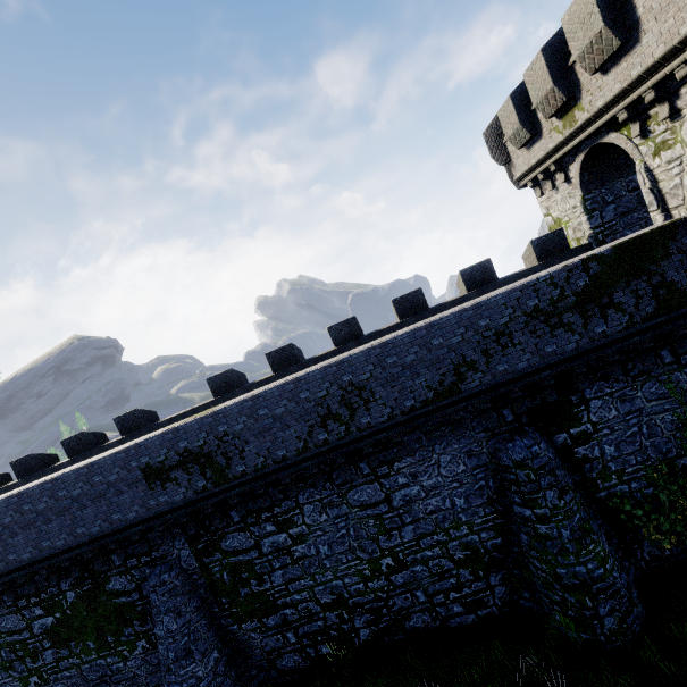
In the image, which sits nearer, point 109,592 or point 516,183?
point 109,592

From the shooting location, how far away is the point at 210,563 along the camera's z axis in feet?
42.9

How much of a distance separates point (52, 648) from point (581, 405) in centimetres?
2148

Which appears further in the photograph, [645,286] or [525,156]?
[525,156]

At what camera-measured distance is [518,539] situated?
1198 cm

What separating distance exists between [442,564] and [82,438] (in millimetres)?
16708

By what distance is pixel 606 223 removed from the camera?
1415 centimetres

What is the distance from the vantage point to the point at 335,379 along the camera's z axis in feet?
38.0

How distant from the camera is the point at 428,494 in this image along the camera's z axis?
12.3 meters

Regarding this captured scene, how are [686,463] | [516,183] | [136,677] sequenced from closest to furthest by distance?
1. [686,463]
2. [136,677]
3. [516,183]

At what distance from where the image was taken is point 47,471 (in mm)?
16959

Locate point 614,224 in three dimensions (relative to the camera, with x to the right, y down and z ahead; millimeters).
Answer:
(10347, -4540, 14137)

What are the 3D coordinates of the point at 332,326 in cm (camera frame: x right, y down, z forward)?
(-51, -72, 1570)

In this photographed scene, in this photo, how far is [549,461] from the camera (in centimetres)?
1117

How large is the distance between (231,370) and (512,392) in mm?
11364

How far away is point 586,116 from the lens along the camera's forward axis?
38.6ft

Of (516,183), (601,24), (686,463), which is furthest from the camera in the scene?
(516,183)

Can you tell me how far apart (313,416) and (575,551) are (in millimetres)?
8488

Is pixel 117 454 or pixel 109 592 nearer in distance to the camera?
pixel 117 454

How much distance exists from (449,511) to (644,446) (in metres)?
6.45

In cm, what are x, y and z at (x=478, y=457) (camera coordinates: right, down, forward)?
(444, 376, 1205)

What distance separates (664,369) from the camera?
11.4 meters

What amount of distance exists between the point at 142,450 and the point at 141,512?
2.27m
